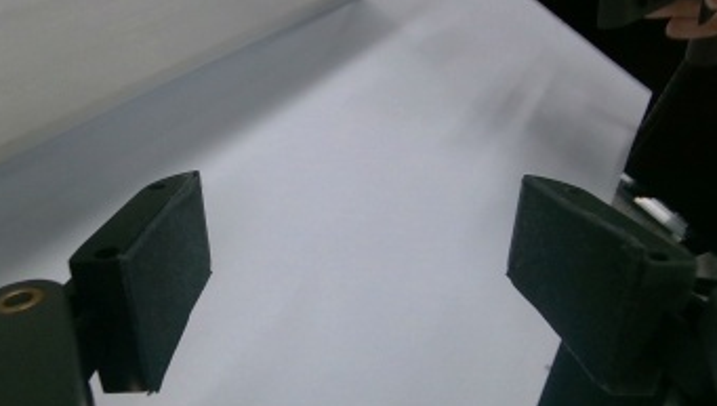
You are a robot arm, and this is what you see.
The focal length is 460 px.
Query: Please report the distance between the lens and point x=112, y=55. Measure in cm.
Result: Approx. 23.3 cm
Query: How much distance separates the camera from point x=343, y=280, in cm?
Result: Approx. 24.0 cm
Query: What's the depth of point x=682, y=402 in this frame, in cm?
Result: Approx. 6.9 cm
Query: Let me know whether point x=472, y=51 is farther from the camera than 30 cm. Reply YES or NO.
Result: YES
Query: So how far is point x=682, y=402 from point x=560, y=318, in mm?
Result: Approx. 26 mm
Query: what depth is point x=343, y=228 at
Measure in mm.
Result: Approx. 258 mm
